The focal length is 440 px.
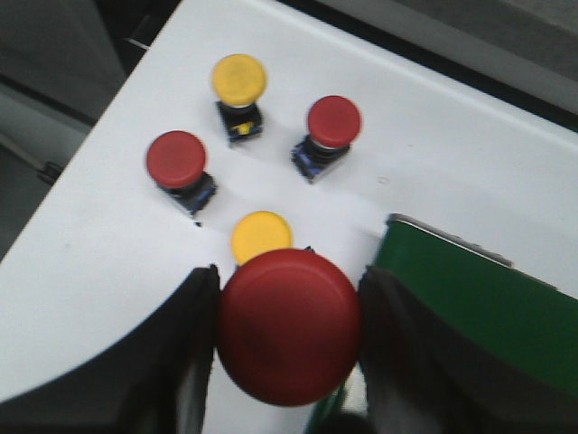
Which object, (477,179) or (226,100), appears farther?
(477,179)

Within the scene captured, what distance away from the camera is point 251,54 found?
1.288 ft

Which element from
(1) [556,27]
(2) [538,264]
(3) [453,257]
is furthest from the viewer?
(2) [538,264]

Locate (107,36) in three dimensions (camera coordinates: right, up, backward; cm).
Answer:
(-25.5, 22.5, -62.7)

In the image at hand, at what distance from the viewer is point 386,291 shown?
10.6cm

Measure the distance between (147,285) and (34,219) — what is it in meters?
0.099

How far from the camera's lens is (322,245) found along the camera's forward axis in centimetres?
34.6

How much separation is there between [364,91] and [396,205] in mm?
106

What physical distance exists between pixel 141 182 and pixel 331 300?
270 mm

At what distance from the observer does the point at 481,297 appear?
0.275 meters

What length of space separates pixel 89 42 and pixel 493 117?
581mm

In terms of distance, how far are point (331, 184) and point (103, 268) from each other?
7.30 inches

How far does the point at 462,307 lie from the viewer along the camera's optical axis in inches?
10.72

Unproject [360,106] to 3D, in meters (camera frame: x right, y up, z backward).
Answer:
(0.062, 0.079, -0.386)

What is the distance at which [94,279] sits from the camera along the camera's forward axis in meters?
0.324

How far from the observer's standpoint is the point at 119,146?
356 millimetres

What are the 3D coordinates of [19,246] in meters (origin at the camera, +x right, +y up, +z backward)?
(-0.197, -0.036, -0.326)

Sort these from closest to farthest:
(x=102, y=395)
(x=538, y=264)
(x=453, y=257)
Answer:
1. (x=102, y=395)
2. (x=453, y=257)
3. (x=538, y=264)

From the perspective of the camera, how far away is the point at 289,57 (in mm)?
395

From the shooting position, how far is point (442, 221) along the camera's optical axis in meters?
0.360

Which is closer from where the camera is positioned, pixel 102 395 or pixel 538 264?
pixel 102 395

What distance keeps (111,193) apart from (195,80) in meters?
0.118

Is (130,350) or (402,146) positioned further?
(402,146)
